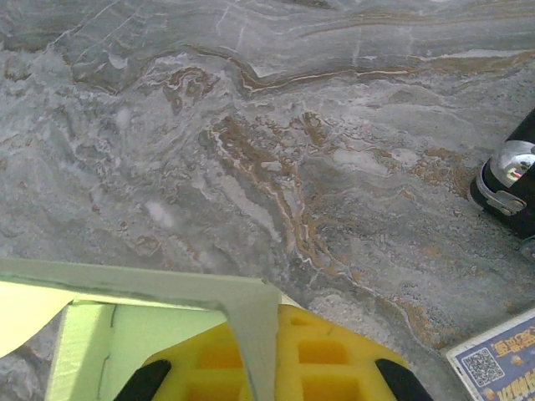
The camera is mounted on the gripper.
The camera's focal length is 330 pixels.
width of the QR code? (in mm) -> 14 millimeters, roughly.
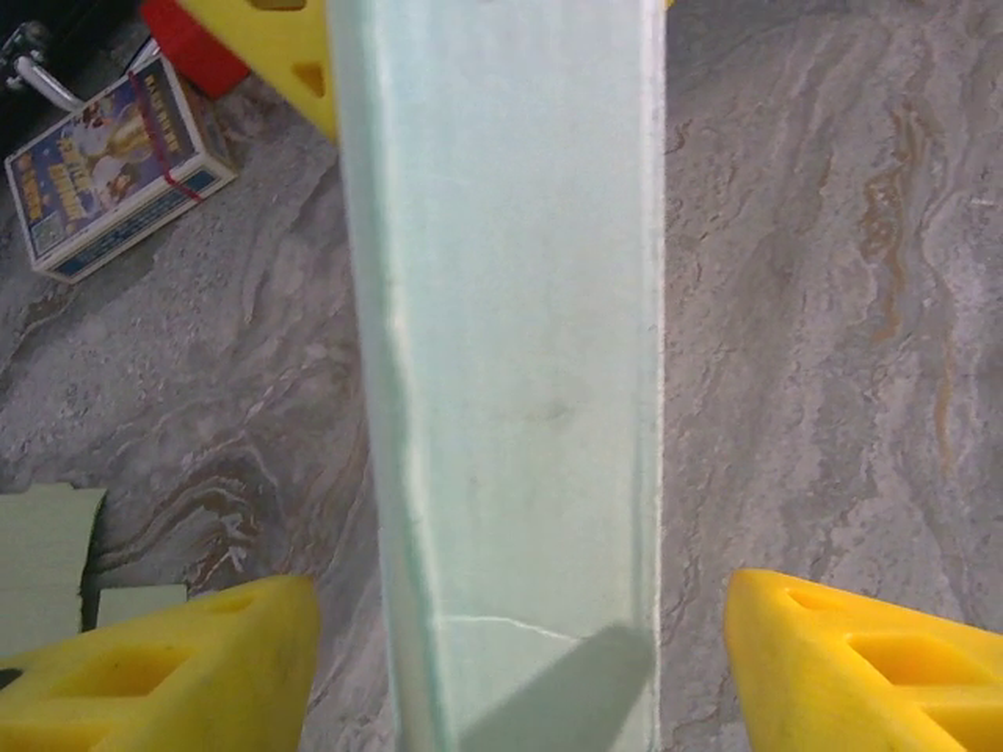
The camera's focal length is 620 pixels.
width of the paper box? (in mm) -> 61 millimeters, roughly.
